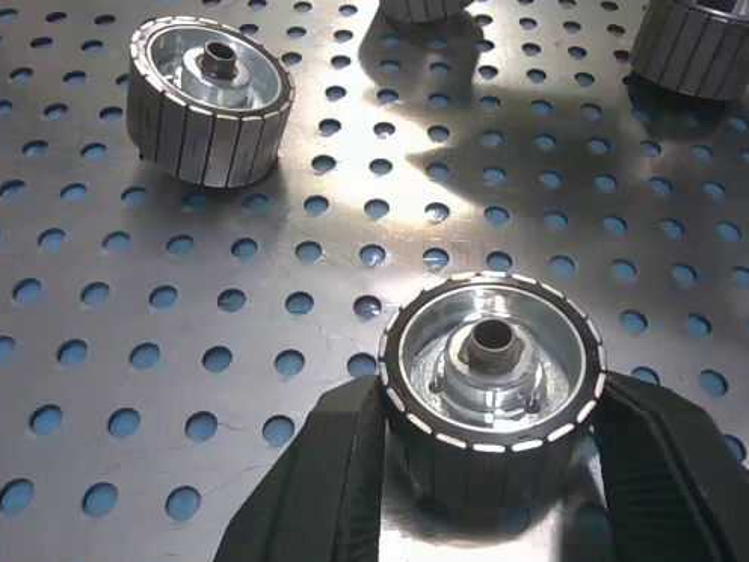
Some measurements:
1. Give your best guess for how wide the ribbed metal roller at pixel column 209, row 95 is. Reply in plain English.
The estimated width of the ribbed metal roller at pixel column 209, row 95 is 3.3 cm.
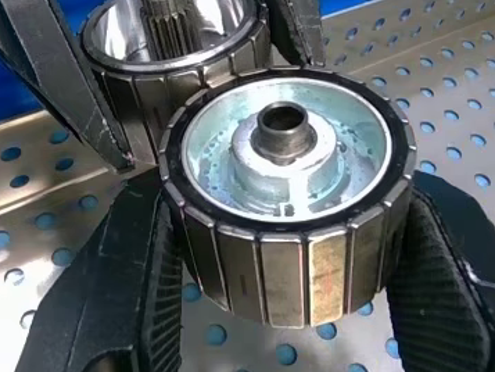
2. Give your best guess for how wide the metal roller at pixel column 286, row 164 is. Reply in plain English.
The estimated width of the metal roller at pixel column 286, row 164 is 3.3 cm.
